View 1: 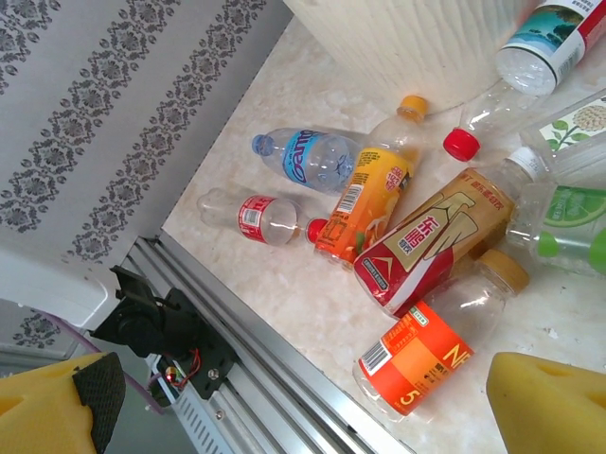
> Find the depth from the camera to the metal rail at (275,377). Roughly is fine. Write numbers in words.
Four hundred thirty-eight millimetres.
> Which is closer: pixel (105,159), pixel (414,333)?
Pixel (414,333).
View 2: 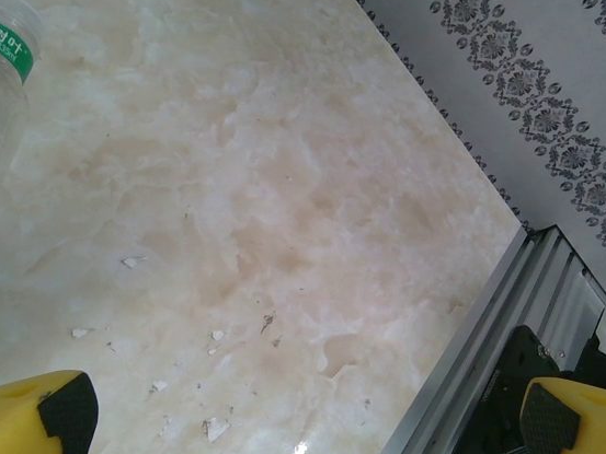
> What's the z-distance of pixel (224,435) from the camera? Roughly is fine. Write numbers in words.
Two hundred fifty-nine millimetres.
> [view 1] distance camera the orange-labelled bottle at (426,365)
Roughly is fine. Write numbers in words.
Two hundred eighty-two millimetres.
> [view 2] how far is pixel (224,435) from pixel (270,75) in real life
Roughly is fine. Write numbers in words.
Three hundred twelve millimetres.
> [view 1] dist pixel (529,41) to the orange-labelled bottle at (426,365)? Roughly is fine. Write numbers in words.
Two hundred ninety-seven millimetres.
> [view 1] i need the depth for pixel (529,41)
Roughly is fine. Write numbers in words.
Three hundred thirty millimetres.
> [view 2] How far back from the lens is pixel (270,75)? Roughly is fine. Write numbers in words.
Four hundred twelve millimetres.
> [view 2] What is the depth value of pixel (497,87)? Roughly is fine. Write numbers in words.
Five hundred seventy-five millimetres.
